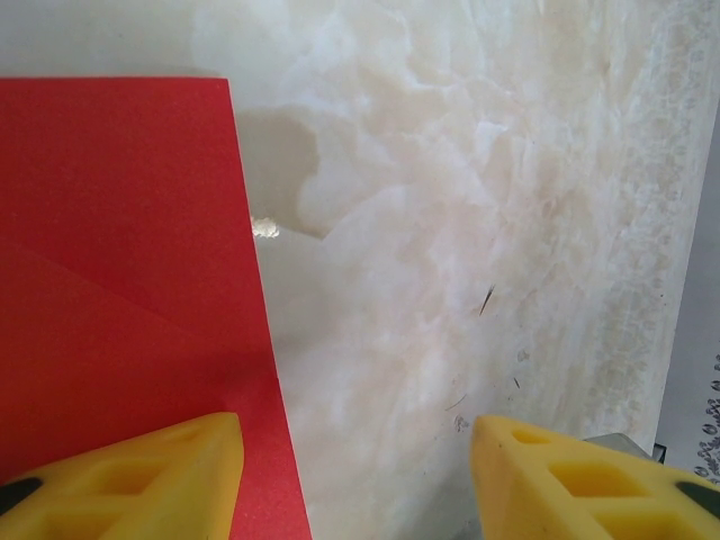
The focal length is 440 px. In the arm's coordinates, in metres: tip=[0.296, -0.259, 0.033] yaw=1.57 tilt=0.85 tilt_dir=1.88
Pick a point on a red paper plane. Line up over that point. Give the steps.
Red paper plane: pixel (113, 248)
Where the gripper would land: (291, 401)
Gap right in the picture ~ -0.037 m
Gap up in the picture ~ 0.041 m
Picture right, in the arm's axes = (cos(yaw), sin(yaw)) = (cos(1.57), sin(1.57)) = (0.001, 1.000)
Picture up, in the arm's axes = (-sin(yaw), cos(yaw)) = (-1.000, 0.001)
Move = gap right * picture right + gap up * picture up = -0.037 * (0.001, 1.000) + 0.041 * (-1.000, 0.001) = (-0.041, -0.037) m
Goal = tip + move = (0.296, -0.259) + (-0.041, -0.037) = (0.255, -0.296) m
Distance to move = sqrt((-0.041)**2 + (-0.037)**2) = 0.055 m
Lined up before the move (within 0.02 m)? 0.055 >= 0.02, so no
